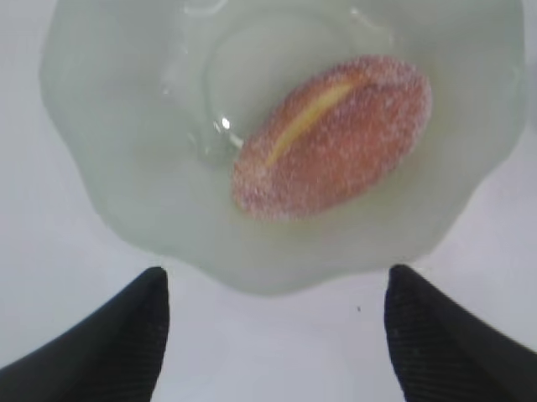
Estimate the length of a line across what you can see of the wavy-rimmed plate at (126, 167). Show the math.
True size ≈ 25.8 cm
Opposite edges: (68, 147), (513, 147)
Size in the image = 513 − 68 = 445 px
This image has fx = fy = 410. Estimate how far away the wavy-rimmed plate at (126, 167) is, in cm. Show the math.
Depth = focal length × true size ÷ size in the image = 410 × 25.8 ÷ 445 = 23.8 cm
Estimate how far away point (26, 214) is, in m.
0.244
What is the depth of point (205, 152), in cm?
24.0
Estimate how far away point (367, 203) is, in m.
0.242
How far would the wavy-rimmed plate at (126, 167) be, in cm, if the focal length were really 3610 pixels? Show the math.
Depth = focal length × true size ÷ size in the image = 3610 × 25.8 ÷ 445 = 209.3 cm
